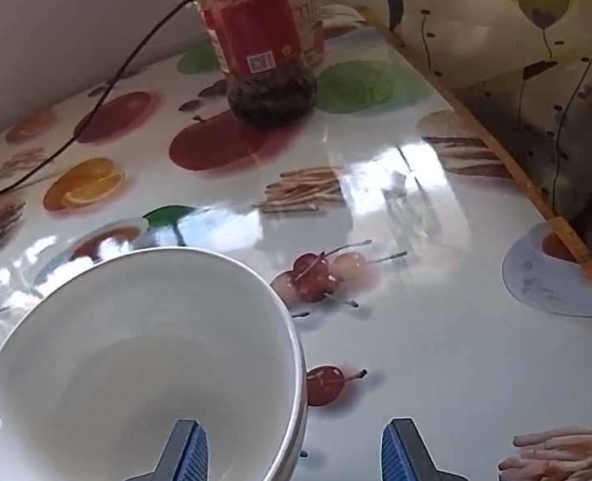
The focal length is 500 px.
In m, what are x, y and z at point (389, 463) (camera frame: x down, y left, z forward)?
(0.049, -0.021, 0.103)

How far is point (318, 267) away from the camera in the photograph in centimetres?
24.5

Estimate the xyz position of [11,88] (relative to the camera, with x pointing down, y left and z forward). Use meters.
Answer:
(-0.191, 0.336, 0.512)

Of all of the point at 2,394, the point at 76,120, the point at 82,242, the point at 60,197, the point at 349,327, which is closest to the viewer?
the point at 2,394

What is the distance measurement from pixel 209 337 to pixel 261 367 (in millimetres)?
24

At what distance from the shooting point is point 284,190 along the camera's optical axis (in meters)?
0.297

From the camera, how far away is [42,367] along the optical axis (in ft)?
0.510

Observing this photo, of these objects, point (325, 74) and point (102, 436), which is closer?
point (102, 436)

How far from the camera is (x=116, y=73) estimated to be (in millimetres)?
533

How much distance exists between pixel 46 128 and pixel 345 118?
13.29 inches

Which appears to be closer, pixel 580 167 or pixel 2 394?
pixel 2 394

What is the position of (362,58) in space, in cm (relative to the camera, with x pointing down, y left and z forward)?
(-15.7, -5.7, 40.7)

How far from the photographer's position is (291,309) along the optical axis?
230 mm

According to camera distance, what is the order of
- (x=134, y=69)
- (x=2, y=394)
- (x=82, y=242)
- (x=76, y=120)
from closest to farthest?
(x=2, y=394), (x=82, y=242), (x=76, y=120), (x=134, y=69)

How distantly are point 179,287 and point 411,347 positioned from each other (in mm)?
98

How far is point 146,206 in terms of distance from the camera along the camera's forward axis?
321mm

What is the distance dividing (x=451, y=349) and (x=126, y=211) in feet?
0.751

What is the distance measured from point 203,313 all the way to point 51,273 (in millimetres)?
188

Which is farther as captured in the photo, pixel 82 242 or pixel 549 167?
pixel 549 167

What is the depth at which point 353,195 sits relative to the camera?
277mm

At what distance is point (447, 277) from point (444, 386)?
0.056 m

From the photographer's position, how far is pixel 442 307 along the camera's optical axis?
8.26 inches

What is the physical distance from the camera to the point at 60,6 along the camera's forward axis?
469 mm
